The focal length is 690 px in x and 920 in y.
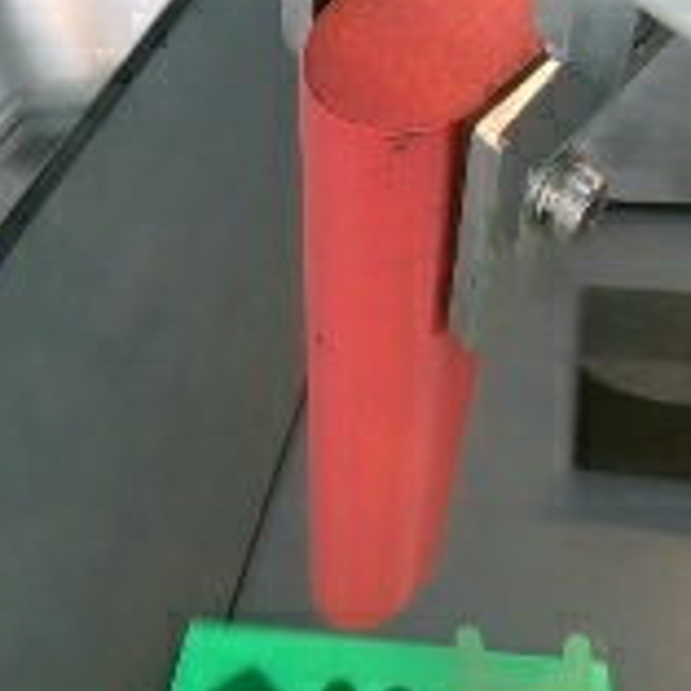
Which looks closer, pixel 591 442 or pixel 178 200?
pixel 591 442

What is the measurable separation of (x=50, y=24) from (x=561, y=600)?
2.762ft

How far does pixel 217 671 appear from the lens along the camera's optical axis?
0.376 m

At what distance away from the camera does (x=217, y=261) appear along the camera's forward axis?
21.02 inches

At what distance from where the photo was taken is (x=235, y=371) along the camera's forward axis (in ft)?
1.681

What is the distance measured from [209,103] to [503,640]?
392 millimetres

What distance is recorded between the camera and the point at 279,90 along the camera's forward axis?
0.641m

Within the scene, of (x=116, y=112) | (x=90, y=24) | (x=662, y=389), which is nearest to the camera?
(x=662, y=389)

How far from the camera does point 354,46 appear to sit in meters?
0.129

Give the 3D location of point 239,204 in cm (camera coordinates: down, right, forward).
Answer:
(-8.6, -8.6, 56.8)

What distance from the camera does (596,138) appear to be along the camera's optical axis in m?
0.614

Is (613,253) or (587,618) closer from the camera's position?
(587,618)

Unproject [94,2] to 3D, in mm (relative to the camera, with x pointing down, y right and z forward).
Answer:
(-324, -315, 880)

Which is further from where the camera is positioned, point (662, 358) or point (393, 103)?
point (662, 358)

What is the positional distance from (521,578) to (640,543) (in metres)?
0.078

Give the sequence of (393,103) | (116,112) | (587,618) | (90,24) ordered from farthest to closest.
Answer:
(90,24), (116,112), (587,618), (393,103)

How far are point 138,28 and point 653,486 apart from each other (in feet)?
2.412

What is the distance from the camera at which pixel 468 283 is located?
13.4cm

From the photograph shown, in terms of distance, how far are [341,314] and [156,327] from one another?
1.181 ft

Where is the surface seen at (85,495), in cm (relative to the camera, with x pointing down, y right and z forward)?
(6.7, -15.5, 41.3)

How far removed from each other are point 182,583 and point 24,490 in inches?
4.05

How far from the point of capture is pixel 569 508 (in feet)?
1.482

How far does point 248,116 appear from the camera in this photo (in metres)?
0.606
